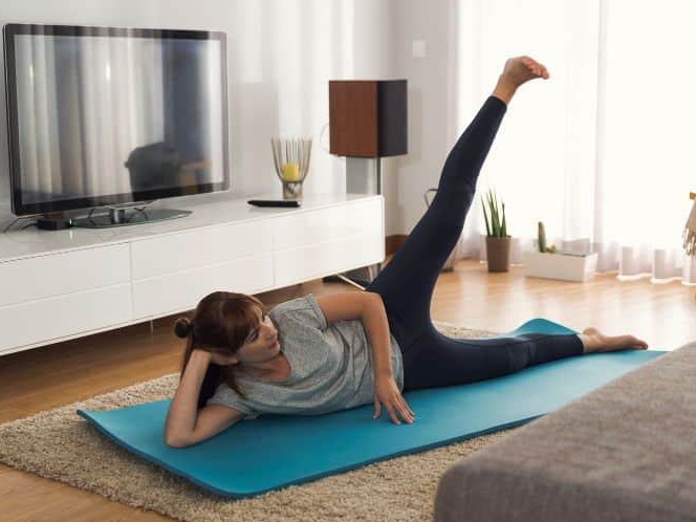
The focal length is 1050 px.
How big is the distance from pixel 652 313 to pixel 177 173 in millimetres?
2186

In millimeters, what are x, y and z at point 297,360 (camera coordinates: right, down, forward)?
(-140, 272, 2891)

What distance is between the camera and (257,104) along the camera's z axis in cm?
530

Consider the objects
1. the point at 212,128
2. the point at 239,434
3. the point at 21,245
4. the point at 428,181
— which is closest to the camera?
the point at 239,434

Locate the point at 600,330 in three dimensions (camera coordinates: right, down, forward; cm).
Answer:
(105, 29, 437)

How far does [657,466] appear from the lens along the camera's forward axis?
170 centimetres

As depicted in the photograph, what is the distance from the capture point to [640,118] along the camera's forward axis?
17.8 ft

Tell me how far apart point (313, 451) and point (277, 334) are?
32 cm

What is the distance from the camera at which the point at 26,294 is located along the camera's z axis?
11.7 feet

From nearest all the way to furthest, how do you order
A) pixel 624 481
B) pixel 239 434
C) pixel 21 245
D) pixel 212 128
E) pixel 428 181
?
pixel 624 481, pixel 239 434, pixel 21 245, pixel 212 128, pixel 428 181

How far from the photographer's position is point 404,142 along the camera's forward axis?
17.6 feet

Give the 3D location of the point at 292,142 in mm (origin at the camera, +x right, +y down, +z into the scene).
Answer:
(-270, -584, 5158)

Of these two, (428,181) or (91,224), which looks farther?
(428,181)

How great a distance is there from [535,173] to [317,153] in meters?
1.23

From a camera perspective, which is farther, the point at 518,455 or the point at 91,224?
the point at 91,224

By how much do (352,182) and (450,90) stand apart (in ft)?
3.55

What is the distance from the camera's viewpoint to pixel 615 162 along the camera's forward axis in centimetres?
554

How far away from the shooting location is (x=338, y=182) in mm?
5908

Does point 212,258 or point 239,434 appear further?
point 212,258

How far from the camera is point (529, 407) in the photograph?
10.2 feet

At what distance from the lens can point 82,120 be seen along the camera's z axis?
4.14 meters

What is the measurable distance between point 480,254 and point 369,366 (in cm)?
318

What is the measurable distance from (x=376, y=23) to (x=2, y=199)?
8.91ft
